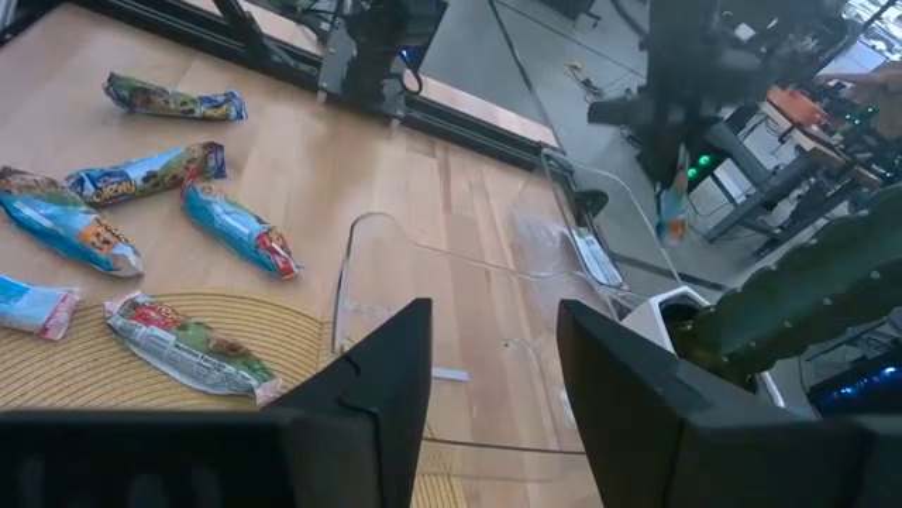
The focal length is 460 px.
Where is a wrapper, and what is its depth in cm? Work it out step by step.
Position in the image: (48, 210)
Endpoints: (52, 248), (84, 201)
Size in the image = √((84 - 52)² + (248 - 201)²) = 57 px
Actual size ≈ 3.9 cm
Depth = focal length × actual size / size in the image = 460 × 3.9 / 57 = 31.5 cm
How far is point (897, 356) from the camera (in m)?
2.31
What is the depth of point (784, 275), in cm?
32.7
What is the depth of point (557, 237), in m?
0.67
